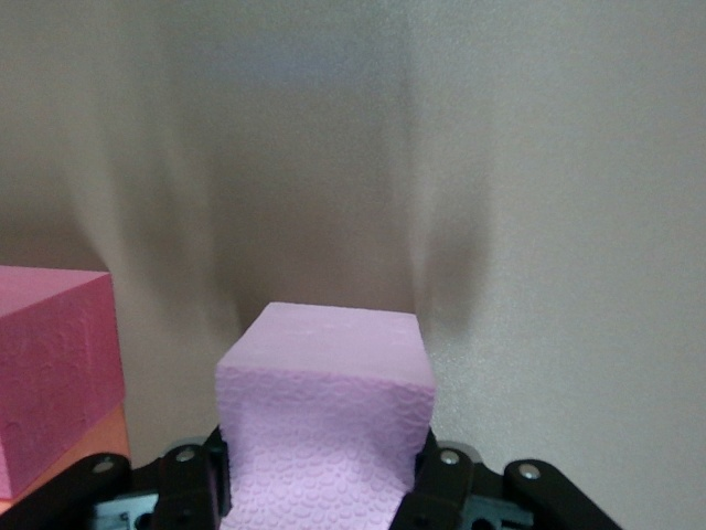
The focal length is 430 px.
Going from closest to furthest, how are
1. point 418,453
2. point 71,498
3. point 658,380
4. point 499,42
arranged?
point 71,498 < point 418,453 < point 499,42 < point 658,380

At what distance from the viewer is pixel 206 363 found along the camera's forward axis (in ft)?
0.605

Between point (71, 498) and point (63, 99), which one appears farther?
point (63, 99)

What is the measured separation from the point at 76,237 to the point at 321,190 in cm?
10.5

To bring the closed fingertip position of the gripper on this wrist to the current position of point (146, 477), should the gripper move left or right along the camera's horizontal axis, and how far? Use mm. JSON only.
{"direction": "left", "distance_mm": 45}

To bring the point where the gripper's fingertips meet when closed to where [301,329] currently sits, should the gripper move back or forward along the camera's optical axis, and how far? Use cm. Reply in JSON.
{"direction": "back", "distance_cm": 2.1}

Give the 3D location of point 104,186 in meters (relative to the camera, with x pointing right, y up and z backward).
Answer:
(-0.100, 0.033, -0.169)

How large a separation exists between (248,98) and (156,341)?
108mm

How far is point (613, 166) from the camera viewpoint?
0.499 ft

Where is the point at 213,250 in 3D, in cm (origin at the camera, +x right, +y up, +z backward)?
(-5.7, 0.8, -17.2)

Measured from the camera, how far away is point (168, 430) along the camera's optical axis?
0.637 feet

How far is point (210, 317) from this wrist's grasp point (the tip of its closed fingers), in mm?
68

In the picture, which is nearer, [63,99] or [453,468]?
[453,468]

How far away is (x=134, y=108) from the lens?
0.161 meters

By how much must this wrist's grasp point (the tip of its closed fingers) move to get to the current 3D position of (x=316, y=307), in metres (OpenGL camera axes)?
(-0.006, 0.047, -0.006)

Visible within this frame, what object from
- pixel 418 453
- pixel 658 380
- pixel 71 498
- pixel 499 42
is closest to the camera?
pixel 71 498

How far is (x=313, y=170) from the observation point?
0.161 metres

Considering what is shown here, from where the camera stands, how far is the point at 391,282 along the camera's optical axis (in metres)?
0.169

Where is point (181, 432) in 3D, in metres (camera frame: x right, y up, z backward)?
(-0.080, -0.074, -0.194)

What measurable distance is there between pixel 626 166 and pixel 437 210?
6.8 centimetres

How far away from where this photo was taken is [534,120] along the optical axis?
0.494ft

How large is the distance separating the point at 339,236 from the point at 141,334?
97 mm

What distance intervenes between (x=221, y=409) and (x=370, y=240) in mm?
81

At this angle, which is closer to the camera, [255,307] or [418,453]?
[418,453]

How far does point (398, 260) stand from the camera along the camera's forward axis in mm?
167

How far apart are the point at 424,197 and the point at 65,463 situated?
0.168 m

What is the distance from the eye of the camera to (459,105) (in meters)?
0.151
